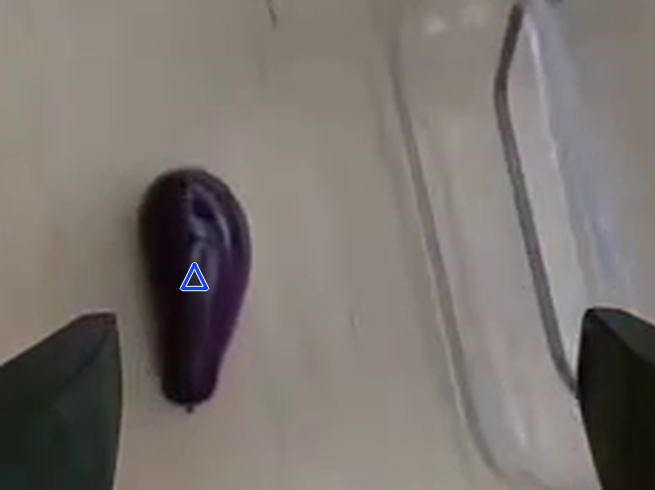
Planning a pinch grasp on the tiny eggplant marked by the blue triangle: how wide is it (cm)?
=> Roughly 2.4 centimeters.
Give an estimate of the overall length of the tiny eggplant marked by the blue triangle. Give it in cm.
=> Roughly 5.4 centimeters.
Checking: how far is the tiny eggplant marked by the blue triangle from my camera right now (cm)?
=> Roughly 21.8 centimeters.
